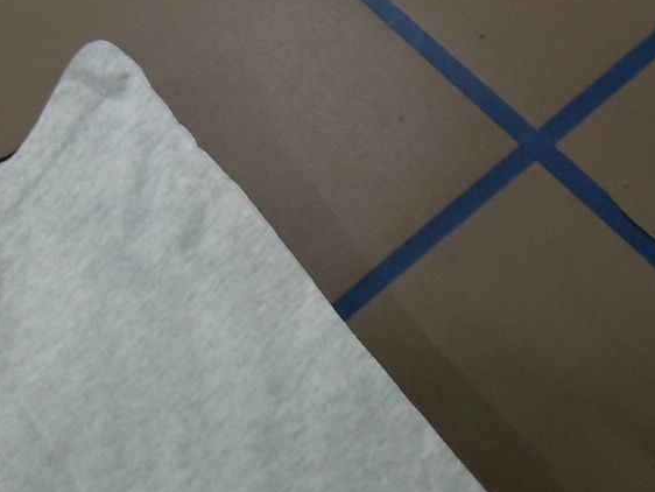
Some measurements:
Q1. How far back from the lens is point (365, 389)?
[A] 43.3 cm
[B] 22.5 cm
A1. [B] 22.5 cm

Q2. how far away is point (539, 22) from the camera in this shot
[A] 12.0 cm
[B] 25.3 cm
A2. [B] 25.3 cm

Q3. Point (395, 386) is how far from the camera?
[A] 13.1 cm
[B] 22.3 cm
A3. [B] 22.3 cm

